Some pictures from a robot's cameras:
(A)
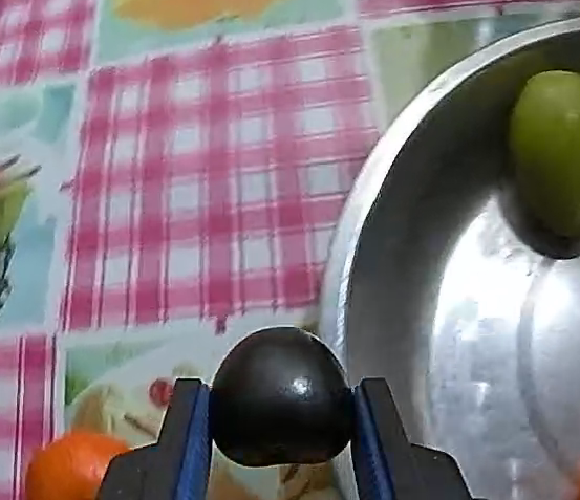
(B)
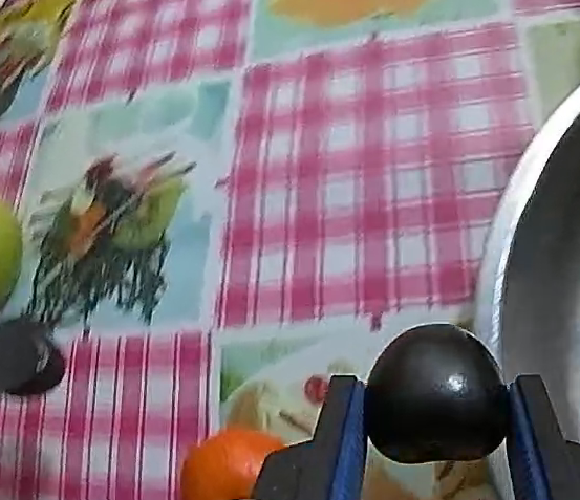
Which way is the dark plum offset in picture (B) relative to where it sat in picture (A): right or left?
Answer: Right
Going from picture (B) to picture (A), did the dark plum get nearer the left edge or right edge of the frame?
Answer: Left edge
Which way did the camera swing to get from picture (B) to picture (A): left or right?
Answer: Right
